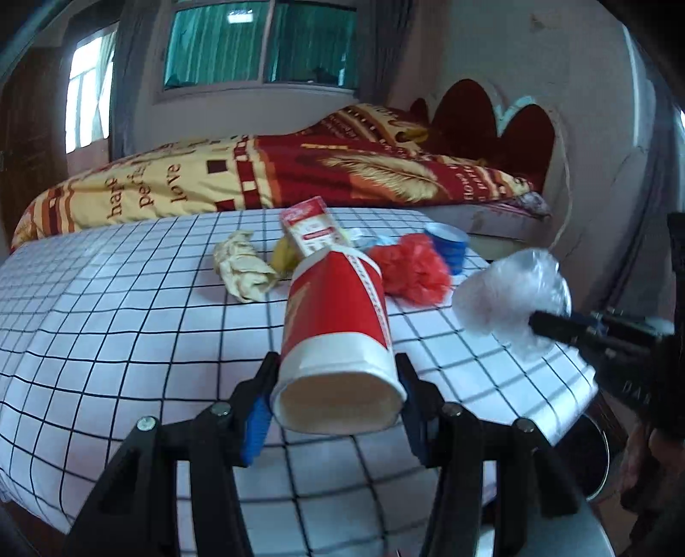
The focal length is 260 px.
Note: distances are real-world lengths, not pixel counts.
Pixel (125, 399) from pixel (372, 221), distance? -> 47.6 cm
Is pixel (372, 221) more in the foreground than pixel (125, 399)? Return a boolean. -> false
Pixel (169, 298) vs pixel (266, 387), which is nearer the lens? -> pixel (266, 387)
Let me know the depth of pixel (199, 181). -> 46.1 cm
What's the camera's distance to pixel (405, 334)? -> 24.4 cm
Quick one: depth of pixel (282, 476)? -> 12.9 cm
